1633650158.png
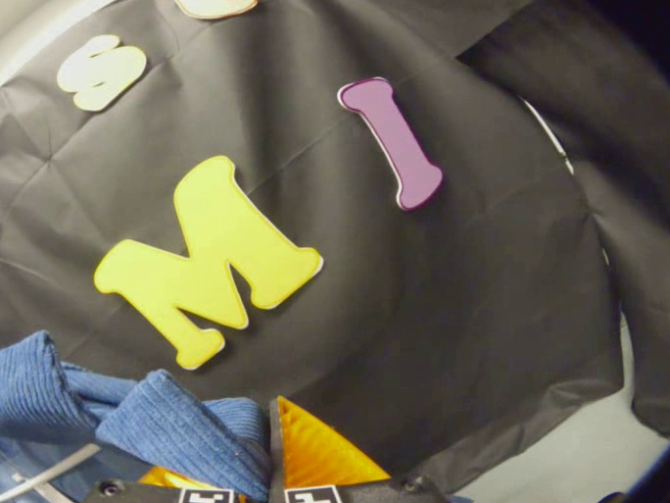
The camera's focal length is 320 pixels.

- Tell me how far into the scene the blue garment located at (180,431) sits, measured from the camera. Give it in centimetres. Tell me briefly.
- Around 9 centimeters.
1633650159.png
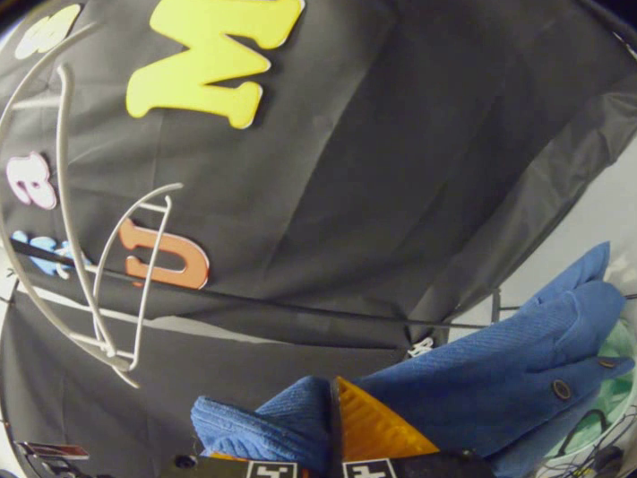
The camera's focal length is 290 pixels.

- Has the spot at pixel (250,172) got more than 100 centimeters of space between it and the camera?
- nope
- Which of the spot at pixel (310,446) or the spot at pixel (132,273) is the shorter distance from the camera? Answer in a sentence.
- The spot at pixel (310,446) is in front.
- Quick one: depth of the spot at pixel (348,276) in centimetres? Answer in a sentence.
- It's roughly 91 centimeters from the lens.
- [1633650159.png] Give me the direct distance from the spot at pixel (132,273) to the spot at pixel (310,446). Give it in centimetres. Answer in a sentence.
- They're about 85 centimeters apart.
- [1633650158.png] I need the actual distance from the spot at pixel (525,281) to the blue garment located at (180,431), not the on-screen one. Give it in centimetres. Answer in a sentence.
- It's about 78 centimeters.
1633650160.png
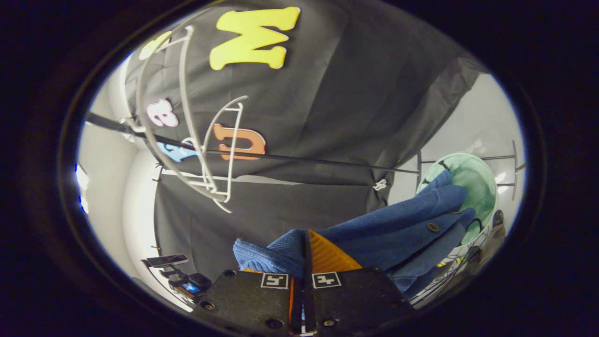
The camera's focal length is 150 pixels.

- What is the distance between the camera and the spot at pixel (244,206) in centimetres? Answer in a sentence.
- The spot at pixel (244,206) sits about 101 centimeters away.
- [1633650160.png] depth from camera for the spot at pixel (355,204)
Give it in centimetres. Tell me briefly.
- 126 centimeters from the camera.
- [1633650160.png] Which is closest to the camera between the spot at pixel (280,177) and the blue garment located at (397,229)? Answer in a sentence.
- The blue garment located at (397,229) is nearer the lens.
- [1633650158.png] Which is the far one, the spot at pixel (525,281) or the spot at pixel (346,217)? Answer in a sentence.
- My answer is the spot at pixel (525,281).
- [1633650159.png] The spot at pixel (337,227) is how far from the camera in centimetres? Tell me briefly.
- 76 centimeters or so.
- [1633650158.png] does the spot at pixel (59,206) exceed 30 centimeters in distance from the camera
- yep
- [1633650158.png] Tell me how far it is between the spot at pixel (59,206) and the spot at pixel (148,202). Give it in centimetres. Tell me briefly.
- Looks like 19 centimeters.
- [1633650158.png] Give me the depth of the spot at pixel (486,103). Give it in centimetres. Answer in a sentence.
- I'd estimate 57 centimeters.
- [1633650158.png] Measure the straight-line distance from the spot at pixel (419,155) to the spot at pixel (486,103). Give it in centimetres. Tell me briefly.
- Close to 24 centimeters.
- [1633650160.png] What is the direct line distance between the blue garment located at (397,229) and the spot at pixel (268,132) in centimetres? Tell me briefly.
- 69 centimeters or so.
